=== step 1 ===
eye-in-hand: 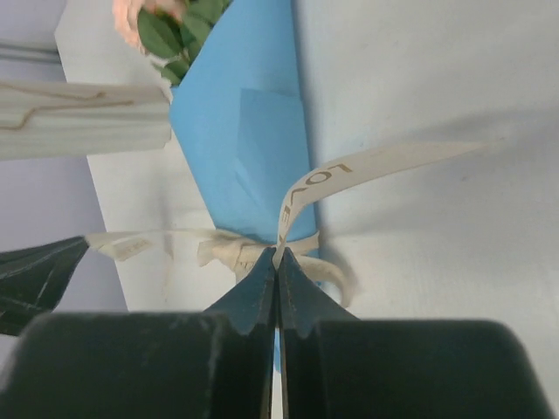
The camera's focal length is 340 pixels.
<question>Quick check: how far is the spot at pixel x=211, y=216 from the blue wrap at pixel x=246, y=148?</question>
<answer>3.2 inches</answer>
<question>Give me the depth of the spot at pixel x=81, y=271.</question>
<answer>28.1 inches</answer>
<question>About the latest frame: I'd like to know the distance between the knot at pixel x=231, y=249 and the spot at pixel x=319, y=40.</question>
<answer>7.2 inches</answer>
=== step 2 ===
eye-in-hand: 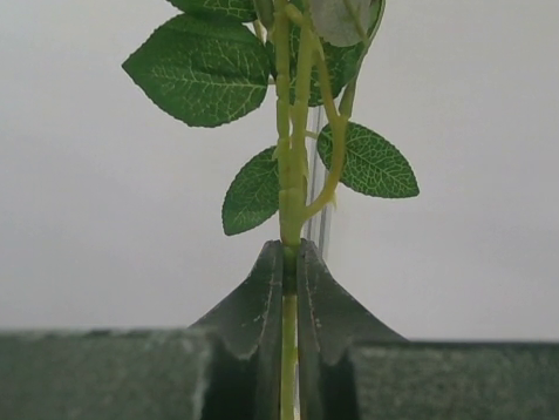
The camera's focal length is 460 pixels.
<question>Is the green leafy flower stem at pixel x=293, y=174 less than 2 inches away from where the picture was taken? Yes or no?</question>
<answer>no</answer>
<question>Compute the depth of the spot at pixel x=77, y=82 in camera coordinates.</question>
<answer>20.0 inches</answer>
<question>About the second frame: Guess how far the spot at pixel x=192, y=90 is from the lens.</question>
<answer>4.5 inches</answer>
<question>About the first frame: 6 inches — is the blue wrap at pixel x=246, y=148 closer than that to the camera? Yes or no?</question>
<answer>no</answer>
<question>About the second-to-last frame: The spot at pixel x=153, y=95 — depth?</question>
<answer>16.4 inches</answer>
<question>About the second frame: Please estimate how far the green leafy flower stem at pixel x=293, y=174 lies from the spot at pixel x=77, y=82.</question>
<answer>18.4 inches</answer>
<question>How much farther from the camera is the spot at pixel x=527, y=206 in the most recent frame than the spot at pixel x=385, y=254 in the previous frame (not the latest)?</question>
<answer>7.4 inches</answer>
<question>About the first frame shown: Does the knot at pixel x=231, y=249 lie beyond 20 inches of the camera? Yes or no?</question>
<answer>no</answer>
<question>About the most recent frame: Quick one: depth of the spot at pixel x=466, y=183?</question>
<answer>19.8 inches</answer>
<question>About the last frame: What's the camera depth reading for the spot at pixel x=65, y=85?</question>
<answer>19.8 inches</answer>
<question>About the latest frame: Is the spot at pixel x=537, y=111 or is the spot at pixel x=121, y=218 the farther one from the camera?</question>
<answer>the spot at pixel x=121, y=218</answer>
